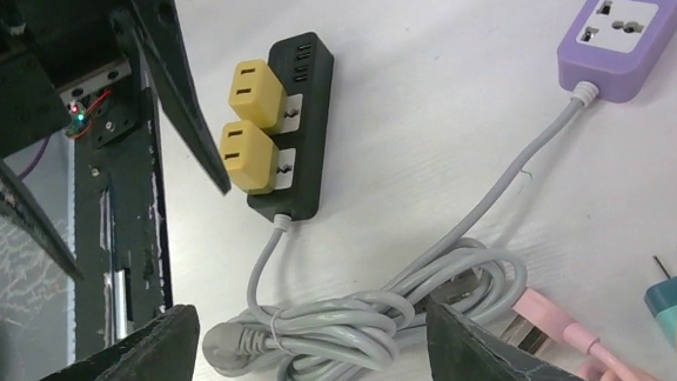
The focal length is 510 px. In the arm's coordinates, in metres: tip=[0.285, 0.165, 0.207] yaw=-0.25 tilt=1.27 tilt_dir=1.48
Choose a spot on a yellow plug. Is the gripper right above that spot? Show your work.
Yellow plug: pixel (256, 100)
Spot straight below the gripper: (457, 377)
Error right in the image: about -0.110 m
Error up in the image: about 0.195 m
Image right, in the arm's axes = (cos(yaw), sin(yaw)) = (cos(-0.25), sin(-0.25)) = (0.969, -0.247)
Image up, in the arm's axes = (-sin(yaw), cos(yaw)) = (0.247, 0.969)
Move = error right * image right + error up * image up = -0.110 * (0.969, -0.247) + 0.195 * (0.247, 0.969) = (-0.058, 0.216) m
Goal = tip + move = (0.285, 0.165) + (-0.058, 0.216) = (0.227, 0.381) m
Distance to move = sqrt((-0.058)^2 + 0.216^2) = 0.224 m
Lined up (within 0.02 m)? 0.224 >= 0.02, so no
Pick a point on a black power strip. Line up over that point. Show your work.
Black power strip: pixel (301, 60)
Spot straight below the gripper: (457, 377)
Error right in the image: about -0.097 m
Error up in the image: about 0.259 m
Image right, in the arm's axes = (cos(yaw), sin(yaw)) = (cos(-0.25), sin(-0.25)) = (0.969, -0.247)
Image up, in the arm's axes = (-sin(yaw), cos(yaw)) = (0.247, 0.969)
Move = error right * image right + error up * image up = -0.097 * (0.969, -0.247) + 0.259 * (0.247, 0.969) = (-0.030, 0.275) m
Goal = tip + move = (0.285, 0.165) + (-0.030, 0.275) = (0.255, 0.440) m
Distance to move = sqrt((-0.030)^2 + 0.275^2) = 0.277 m
Lined up before moving (within 0.02 m)? 0.277 >= 0.02, so no
